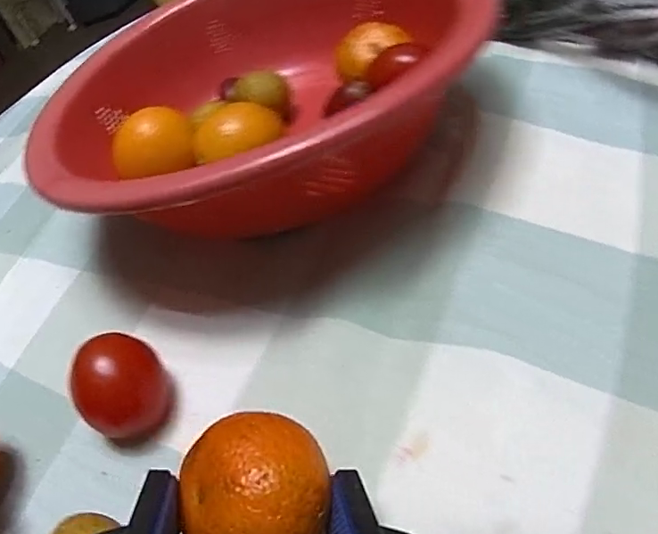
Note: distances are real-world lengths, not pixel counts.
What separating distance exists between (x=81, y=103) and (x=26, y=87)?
7.453 ft

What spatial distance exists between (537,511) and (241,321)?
0.11 meters

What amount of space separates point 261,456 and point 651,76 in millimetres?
238

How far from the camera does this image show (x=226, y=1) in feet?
0.88

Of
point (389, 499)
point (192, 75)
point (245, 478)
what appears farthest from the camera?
point (192, 75)

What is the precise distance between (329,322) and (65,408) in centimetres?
10.1

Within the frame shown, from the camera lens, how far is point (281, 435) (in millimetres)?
114

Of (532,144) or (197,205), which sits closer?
(197,205)

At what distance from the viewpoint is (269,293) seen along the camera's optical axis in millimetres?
185

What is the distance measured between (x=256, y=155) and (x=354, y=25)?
16.1 centimetres

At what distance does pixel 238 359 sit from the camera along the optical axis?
170 millimetres

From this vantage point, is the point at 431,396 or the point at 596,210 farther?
the point at 596,210

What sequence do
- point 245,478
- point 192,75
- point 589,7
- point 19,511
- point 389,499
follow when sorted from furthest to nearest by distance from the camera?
point 192,75 → point 589,7 → point 19,511 → point 389,499 → point 245,478

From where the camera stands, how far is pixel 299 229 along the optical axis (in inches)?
7.92

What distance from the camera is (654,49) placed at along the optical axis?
0.21 m

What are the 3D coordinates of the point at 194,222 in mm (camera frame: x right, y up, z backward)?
(-43, 15, -173)

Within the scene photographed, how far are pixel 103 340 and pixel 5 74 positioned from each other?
290.2 cm

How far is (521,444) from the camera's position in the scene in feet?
0.42

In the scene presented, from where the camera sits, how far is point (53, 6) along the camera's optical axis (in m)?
2.42

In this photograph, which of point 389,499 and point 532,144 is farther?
point 532,144

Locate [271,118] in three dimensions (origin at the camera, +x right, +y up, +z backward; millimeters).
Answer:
(-21, 59, -210)

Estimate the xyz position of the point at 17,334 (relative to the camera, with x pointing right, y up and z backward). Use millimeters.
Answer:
(-138, -27, -212)

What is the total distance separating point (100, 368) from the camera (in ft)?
0.48
